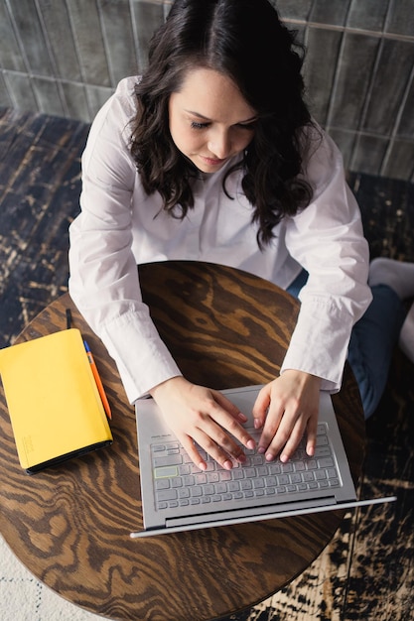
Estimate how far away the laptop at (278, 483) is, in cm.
83.5
